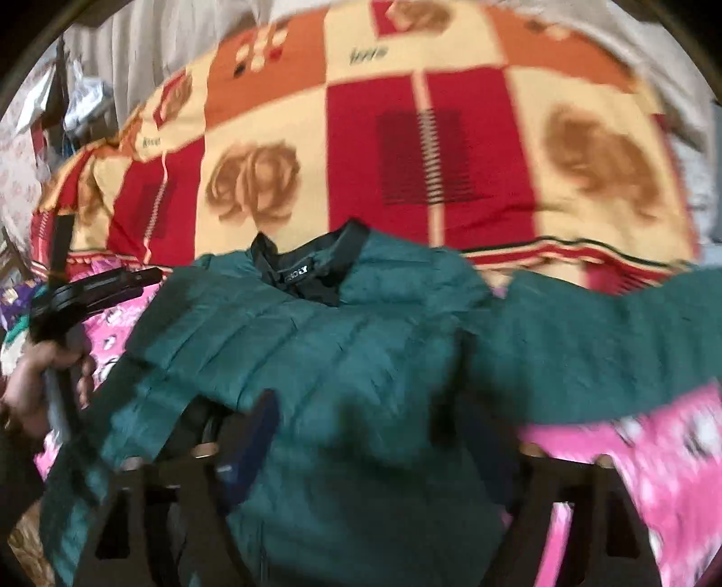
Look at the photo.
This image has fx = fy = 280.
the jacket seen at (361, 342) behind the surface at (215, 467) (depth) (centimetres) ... 15.6
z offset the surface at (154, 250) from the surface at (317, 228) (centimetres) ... 7.2
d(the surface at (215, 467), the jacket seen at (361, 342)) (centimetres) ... 16.3
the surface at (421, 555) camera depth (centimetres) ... 12.2
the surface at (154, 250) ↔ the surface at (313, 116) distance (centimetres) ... 40.2
